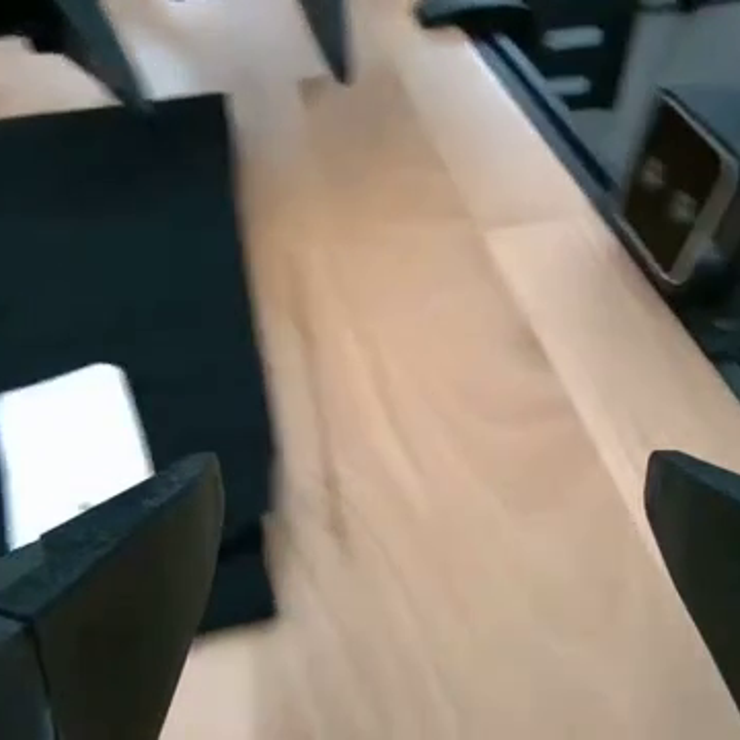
Where should a robot be, right or left of the tag at column 70, row 442, to pull it away from the side edge of the picture it's nearest? Answer: Right
For someone looking through this camera's viewfinder, is the tag at column 70, row 442 on their right or left? Answer: Left
